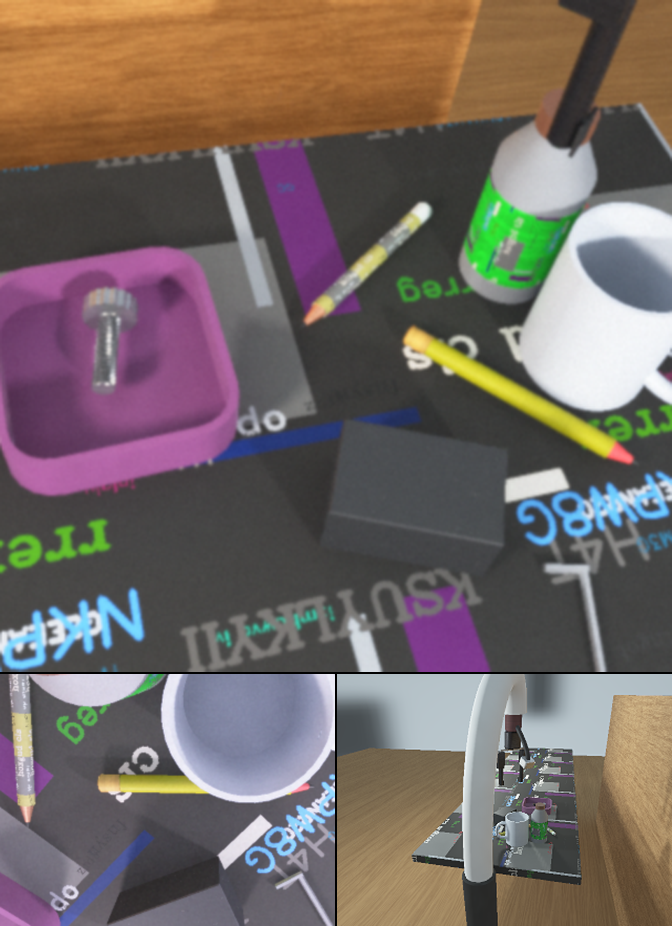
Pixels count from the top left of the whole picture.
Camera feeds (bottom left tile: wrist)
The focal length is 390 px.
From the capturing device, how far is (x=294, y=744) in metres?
0.210

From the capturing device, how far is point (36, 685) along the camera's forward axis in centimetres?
26.0

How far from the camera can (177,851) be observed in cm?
28.6

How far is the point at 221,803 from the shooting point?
271 mm

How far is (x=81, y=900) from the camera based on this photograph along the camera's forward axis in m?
0.308

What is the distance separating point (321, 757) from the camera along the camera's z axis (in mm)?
166

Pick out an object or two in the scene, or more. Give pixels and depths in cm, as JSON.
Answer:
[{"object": "pen", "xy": [22, 740], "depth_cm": 26.2}, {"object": "box", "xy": [178, 918], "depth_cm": 25.6}, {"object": "hex key", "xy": [310, 894], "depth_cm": 28.1}, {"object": "marker", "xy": [156, 783], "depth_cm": 26.0}, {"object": "mug", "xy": [255, 710], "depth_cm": 24.5}]

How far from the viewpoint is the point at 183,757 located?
180 mm
